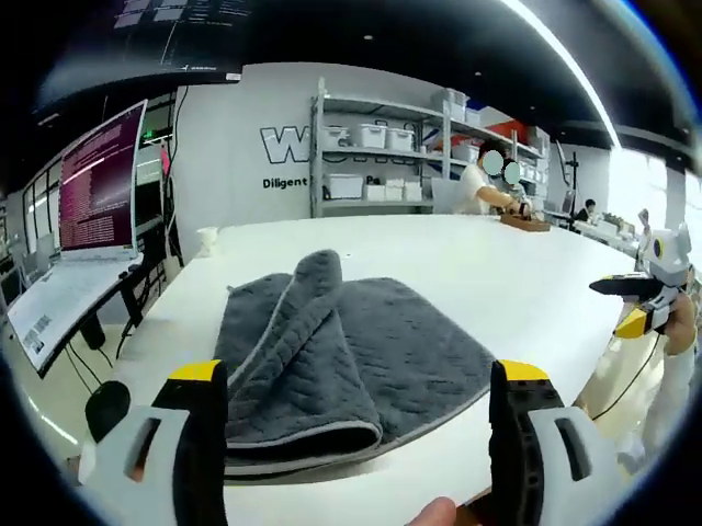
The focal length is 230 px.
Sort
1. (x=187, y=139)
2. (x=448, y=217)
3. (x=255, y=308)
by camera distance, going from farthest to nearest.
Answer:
(x=187, y=139)
(x=448, y=217)
(x=255, y=308)

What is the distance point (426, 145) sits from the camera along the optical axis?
292.5cm

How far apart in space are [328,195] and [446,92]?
2.07 m

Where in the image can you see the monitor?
(101, 175)

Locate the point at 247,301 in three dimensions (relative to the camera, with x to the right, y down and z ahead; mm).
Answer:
(-181, 67, 357)

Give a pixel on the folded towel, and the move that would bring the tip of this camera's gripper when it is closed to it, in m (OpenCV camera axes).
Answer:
[340, 356], offset (-0.013, 0.053, 0.115)

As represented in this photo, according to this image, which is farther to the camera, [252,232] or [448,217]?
[448,217]

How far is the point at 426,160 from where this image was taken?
117.29 inches

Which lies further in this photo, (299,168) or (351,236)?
(299,168)

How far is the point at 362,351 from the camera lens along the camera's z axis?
0.28 meters

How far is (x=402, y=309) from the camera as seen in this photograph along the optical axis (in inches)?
14.62

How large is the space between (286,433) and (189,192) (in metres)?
2.86

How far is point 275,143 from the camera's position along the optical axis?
2.35 meters

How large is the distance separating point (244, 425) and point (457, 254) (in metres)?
0.67

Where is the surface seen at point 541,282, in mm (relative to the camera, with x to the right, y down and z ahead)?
(491, 53, 464)

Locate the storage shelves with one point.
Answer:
(378,153)

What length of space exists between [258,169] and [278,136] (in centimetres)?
45.7

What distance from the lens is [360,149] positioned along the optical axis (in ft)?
6.86

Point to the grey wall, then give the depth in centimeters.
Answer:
[236, 121], 206.2 centimeters

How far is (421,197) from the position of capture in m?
2.78

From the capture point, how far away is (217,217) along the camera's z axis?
2.36 meters
